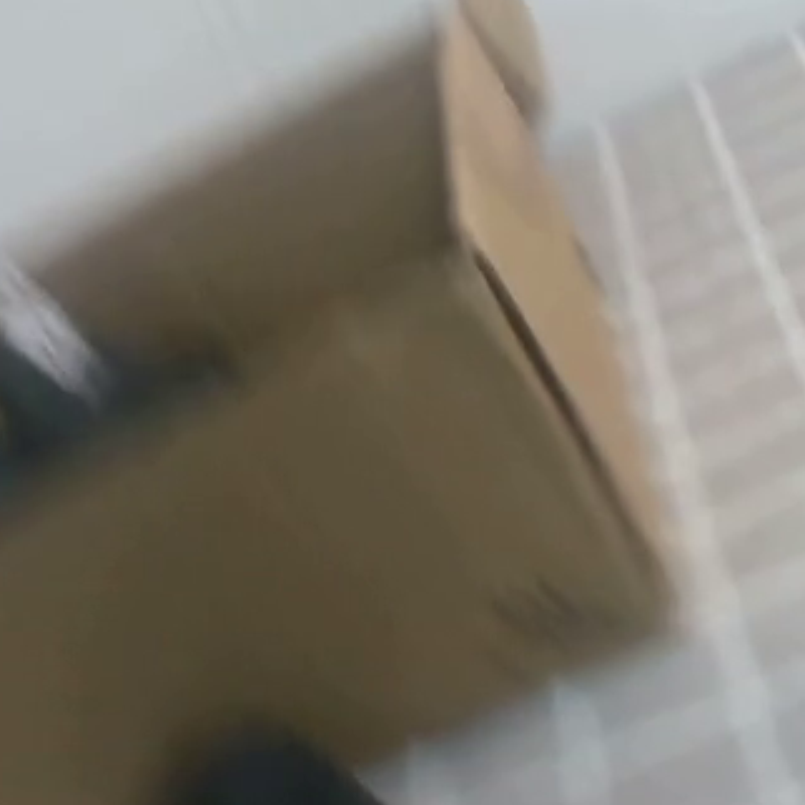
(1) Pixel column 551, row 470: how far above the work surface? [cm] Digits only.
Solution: 7.0
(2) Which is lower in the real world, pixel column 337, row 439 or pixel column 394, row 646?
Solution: pixel column 394, row 646
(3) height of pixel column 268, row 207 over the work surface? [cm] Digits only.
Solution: 10.6
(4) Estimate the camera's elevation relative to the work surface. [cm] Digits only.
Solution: 27.2
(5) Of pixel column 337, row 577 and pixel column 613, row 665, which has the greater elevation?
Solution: pixel column 337, row 577
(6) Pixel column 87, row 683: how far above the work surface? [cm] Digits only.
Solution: 7.1
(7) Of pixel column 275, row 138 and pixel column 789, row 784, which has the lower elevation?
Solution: pixel column 789, row 784
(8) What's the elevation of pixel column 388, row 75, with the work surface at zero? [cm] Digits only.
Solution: 12.7
